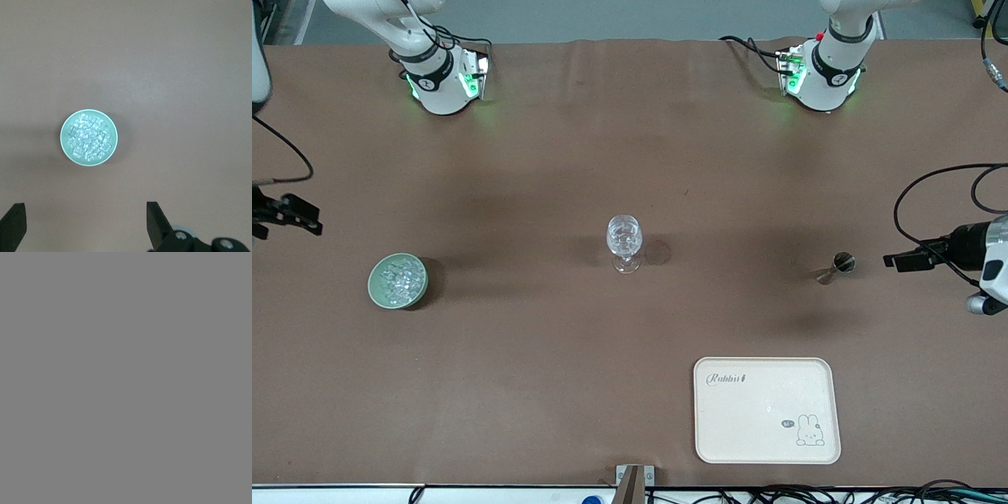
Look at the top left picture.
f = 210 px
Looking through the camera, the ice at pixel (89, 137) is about 52.2 cm away.
